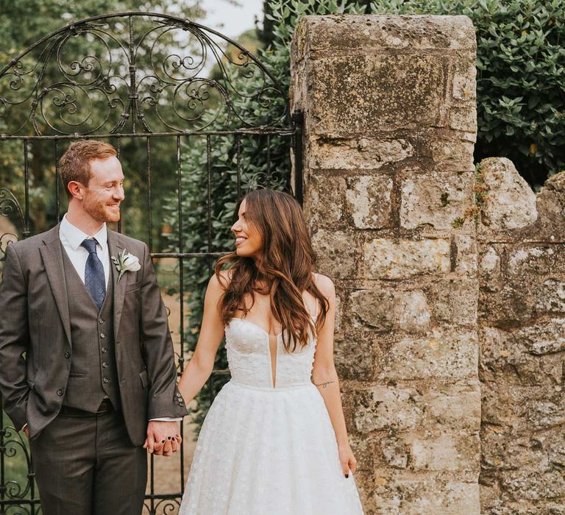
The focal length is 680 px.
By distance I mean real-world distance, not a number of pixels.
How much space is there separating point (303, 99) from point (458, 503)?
7.34ft

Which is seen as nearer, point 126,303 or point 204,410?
point 126,303

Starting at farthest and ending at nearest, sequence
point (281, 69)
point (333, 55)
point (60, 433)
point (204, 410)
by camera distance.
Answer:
point (204, 410)
point (281, 69)
point (333, 55)
point (60, 433)

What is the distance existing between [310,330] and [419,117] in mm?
1286

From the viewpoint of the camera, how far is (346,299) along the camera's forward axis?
3.41m

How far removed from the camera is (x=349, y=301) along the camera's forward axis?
3408 mm

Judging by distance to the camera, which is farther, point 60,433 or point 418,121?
point 418,121

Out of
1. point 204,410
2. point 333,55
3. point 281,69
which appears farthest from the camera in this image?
point 204,410

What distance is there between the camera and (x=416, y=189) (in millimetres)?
3414

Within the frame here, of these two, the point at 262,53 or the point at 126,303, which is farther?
the point at 262,53

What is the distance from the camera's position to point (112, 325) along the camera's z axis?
2.73m

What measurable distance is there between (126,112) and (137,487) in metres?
1.88

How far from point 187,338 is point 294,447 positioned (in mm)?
3086

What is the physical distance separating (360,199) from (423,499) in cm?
158

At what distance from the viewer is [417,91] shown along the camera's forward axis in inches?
133

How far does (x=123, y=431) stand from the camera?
2771 mm

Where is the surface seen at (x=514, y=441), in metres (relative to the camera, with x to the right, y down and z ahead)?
(1.25, 0.99, 3.64)

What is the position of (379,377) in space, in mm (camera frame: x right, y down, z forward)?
(491, 607, 3443)

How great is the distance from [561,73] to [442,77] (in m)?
0.91

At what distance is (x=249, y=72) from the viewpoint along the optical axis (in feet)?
12.2

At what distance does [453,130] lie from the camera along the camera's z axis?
3.43 metres

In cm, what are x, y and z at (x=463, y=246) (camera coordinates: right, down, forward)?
(92, -6, 347)

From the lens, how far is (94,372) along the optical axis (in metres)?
2.69
